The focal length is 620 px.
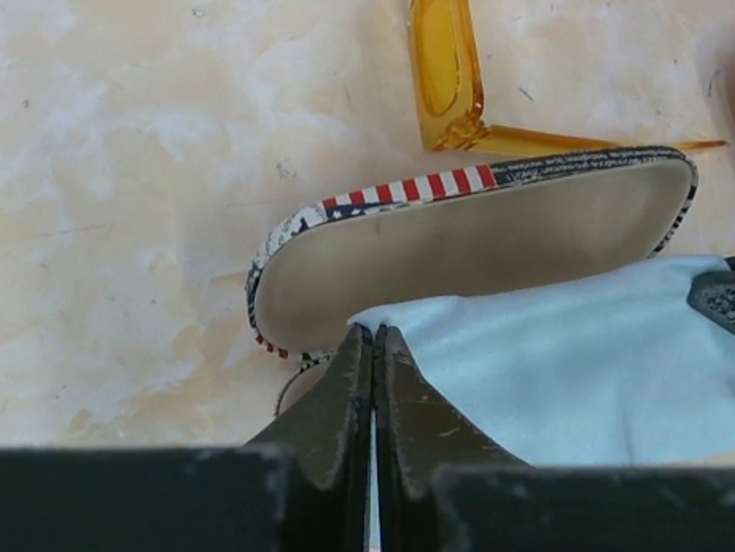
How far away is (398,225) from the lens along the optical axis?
192mm

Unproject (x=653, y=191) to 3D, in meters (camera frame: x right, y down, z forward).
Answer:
(0.102, -0.030, 0.219)

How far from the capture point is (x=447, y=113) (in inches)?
8.19

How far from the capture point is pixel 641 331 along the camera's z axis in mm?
186

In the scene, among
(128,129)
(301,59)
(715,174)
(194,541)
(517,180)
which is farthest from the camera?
(715,174)

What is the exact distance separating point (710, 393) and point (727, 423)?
1.2cm

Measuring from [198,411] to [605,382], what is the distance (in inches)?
4.88

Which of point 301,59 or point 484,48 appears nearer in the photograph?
point 301,59

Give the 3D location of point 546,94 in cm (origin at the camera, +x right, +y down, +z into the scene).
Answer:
(7.3, -7.4, 25.2)

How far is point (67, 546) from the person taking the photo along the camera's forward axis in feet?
0.103

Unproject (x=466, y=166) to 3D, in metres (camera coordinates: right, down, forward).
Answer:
(0.038, -0.042, 0.236)

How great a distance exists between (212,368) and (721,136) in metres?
0.244

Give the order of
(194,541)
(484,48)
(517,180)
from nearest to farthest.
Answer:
(194,541), (517,180), (484,48)

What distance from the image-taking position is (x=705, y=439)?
0.193 meters

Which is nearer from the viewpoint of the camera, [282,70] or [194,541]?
[194,541]

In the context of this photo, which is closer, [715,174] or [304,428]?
[304,428]

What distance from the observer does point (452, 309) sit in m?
0.161

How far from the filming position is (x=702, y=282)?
18.6 cm

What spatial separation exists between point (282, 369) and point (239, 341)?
1.7 cm

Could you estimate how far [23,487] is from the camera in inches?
1.31

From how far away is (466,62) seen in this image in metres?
0.193

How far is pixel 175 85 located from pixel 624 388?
17.2cm

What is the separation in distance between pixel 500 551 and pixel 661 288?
0.177 metres
